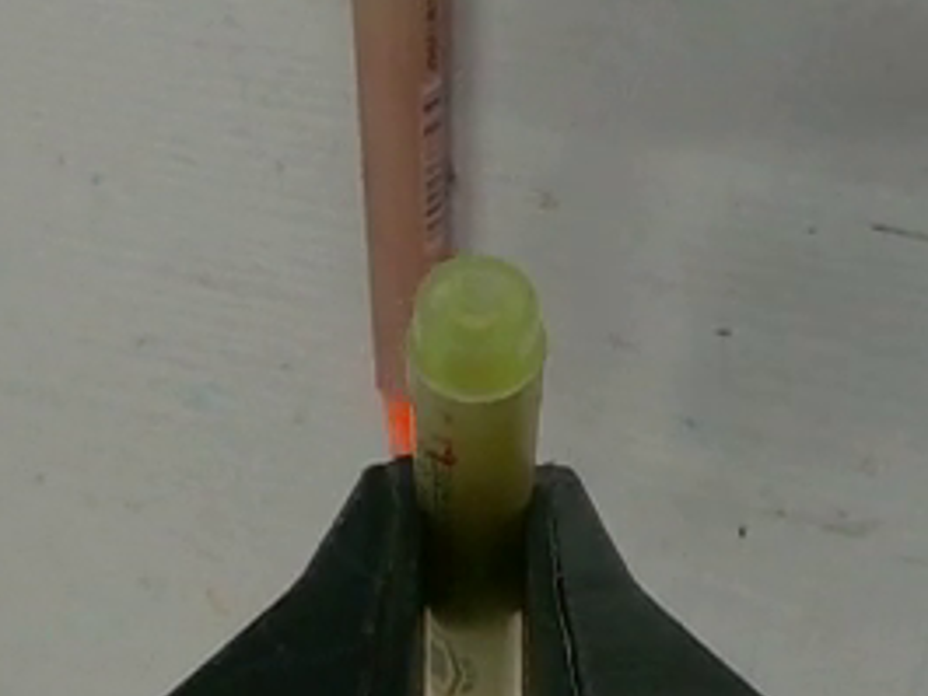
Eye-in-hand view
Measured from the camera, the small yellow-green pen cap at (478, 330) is 4.4 in away.
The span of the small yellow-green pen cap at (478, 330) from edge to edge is 0.4 in.
